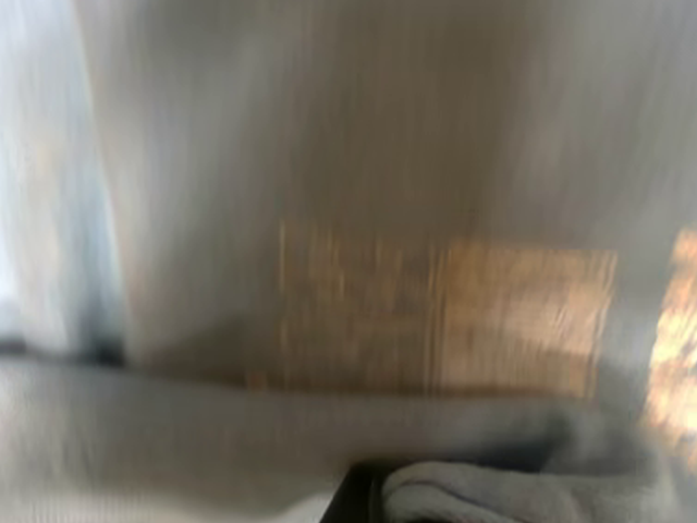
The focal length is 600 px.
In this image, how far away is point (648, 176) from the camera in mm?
80

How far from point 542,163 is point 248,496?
0.075 metres

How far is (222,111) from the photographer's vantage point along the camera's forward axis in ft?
0.295

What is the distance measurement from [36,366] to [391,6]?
3.42 inches

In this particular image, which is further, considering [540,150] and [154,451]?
[154,451]

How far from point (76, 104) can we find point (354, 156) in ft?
0.141

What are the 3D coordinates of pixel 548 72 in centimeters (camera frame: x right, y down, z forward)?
(2.7, -2.5, 7.9)

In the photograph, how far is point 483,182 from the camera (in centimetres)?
8.5

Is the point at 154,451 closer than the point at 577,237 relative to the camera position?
No

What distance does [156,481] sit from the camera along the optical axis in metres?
0.109

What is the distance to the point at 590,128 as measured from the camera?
0.263 feet

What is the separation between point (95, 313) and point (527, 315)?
0.073 metres

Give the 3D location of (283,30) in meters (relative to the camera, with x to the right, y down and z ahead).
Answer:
(-0.009, -0.032, 0.084)

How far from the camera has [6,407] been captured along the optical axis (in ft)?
0.371

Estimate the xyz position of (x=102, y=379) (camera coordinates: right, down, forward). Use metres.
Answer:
(-0.044, 0.021, 0.109)

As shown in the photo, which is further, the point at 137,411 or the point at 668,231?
the point at 137,411

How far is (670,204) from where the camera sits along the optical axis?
81 mm

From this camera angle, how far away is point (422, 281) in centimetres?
9.2

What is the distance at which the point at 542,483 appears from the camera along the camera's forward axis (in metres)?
0.095

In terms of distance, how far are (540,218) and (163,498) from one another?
0.082 metres
